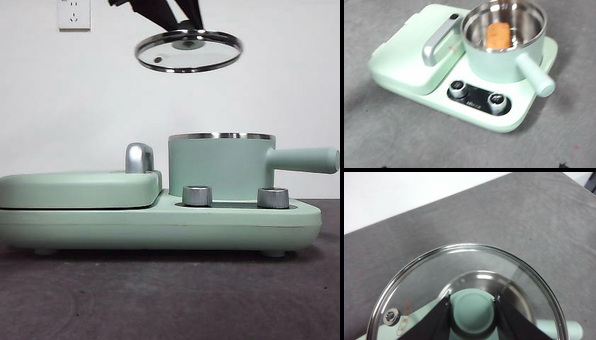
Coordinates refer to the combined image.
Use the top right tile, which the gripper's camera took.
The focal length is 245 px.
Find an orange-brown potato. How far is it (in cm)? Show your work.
Position in the image: (497, 35)
Endpoints: (486, 36), (510, 36)
Apparent span = 510 - 486 = 24 px
Real span: about 4.4 cm
Distance = focal length * real span / apparent span = 245 * 4.4 / 24 = 44.9 cm
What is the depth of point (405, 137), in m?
0.506
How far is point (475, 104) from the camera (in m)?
0.460
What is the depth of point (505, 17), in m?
0.490
